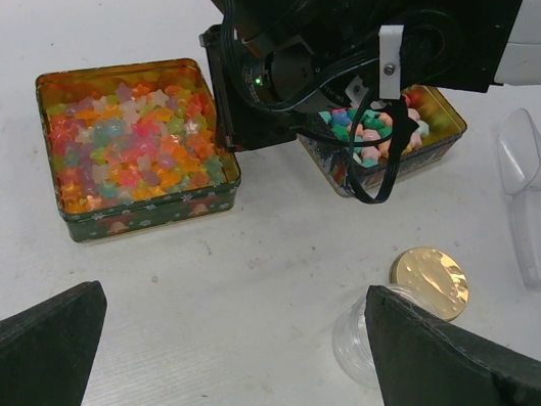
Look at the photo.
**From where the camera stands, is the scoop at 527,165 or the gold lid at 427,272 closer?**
The gold lid

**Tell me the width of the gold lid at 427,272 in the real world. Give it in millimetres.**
About 82mm

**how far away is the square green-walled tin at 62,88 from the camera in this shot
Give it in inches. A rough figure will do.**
About 18in

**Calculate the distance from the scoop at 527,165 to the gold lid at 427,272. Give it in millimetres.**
About 238mm

